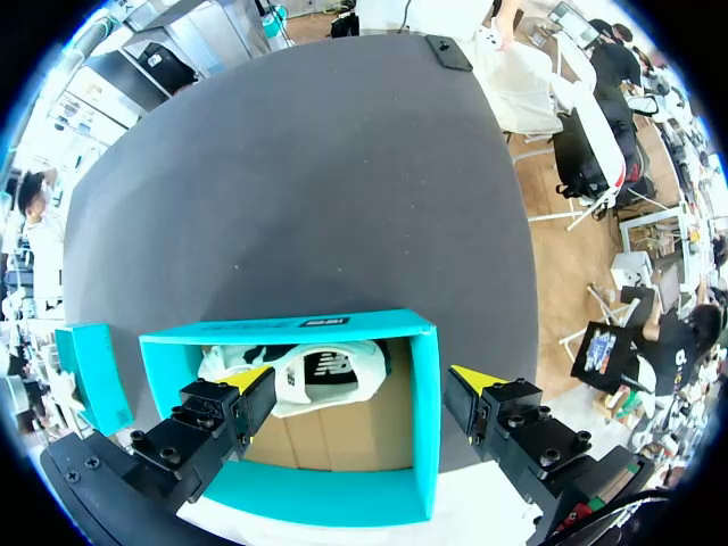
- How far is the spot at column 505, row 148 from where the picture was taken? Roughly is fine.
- Around 34 cm.
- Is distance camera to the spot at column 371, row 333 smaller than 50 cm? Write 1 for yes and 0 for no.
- 1
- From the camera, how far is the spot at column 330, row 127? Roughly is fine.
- That's 35 cm.
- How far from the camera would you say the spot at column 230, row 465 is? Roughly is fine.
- 31 cm from the camera.
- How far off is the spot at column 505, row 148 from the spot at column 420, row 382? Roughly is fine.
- ~43 cm
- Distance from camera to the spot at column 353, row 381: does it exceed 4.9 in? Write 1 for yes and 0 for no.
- 1
